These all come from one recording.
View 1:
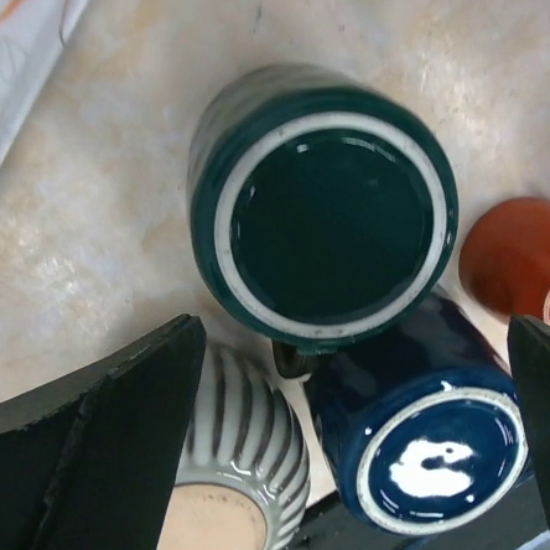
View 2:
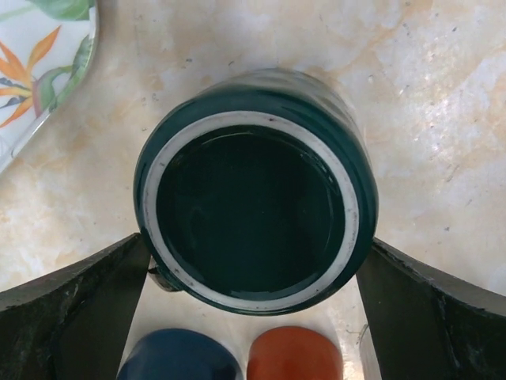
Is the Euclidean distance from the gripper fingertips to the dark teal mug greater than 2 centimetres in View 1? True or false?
true
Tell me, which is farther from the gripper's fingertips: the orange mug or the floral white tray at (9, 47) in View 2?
floral white tray
